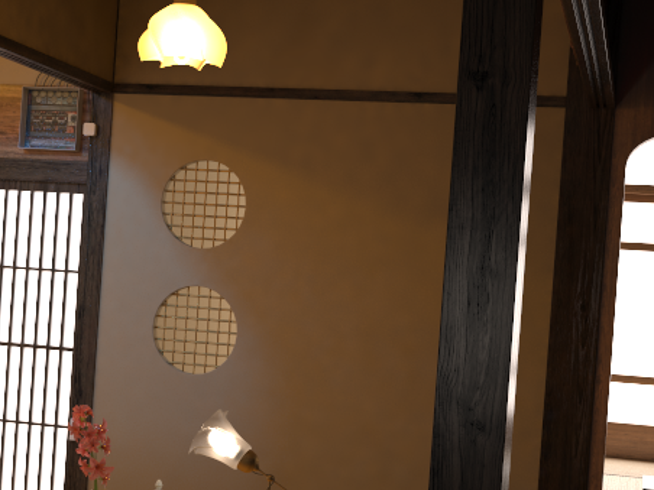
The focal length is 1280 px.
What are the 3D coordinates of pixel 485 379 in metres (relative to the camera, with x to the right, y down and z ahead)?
(0.23, 0.19, 1.83)

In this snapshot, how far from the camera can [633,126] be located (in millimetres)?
5616

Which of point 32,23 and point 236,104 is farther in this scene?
point 236,104

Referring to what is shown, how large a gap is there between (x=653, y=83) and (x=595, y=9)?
1.95 meters

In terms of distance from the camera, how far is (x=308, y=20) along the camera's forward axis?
598cm

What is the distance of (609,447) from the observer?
9.66 meters

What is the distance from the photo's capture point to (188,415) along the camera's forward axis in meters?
6.04

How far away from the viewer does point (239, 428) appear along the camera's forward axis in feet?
19.6

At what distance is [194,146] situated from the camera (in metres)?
6.09

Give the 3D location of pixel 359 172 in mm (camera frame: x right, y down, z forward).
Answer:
(148, -329, 5895)

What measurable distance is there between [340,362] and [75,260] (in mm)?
2796

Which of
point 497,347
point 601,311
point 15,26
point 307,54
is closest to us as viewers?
point 497,347

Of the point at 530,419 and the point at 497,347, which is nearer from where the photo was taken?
the point at 497,347

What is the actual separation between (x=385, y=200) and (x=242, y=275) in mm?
762

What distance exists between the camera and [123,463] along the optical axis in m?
6.10

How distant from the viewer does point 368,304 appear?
585 cm

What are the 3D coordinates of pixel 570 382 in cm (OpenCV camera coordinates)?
(107, 60, 561)

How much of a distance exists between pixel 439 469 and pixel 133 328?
4412mm

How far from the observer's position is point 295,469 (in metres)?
5.90

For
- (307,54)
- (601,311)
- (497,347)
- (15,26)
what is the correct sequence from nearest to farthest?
1. (497,347)
2. (15,26)
3. (601,311)
4. (307,54)

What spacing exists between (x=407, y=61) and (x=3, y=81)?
2.02m

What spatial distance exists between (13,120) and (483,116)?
4814mm

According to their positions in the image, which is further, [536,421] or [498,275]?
[536,421]
